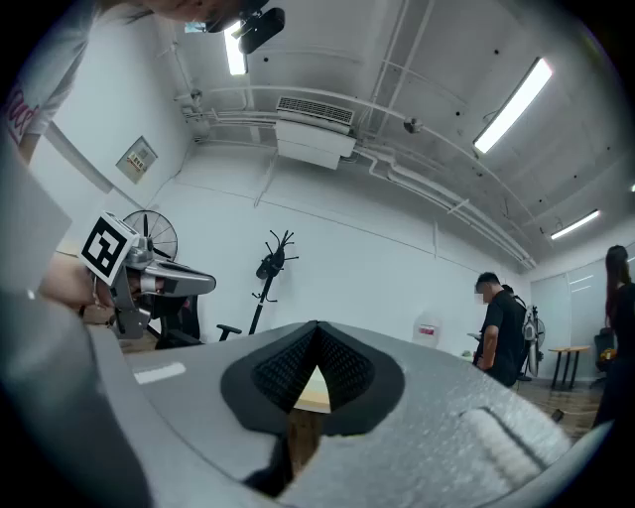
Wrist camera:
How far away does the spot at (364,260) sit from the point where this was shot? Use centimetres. Approximately 167 cm
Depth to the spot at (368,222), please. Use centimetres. Approximately 184 cm
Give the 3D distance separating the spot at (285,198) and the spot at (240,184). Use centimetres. Approximately 70 cm
